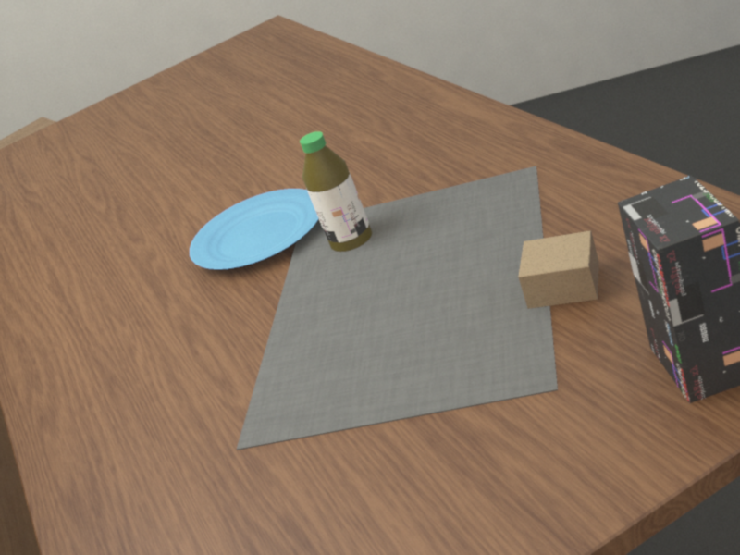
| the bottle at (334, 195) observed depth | 1251mm. |
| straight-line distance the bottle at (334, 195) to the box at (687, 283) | 543mm. |
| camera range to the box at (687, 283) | 812mm. |
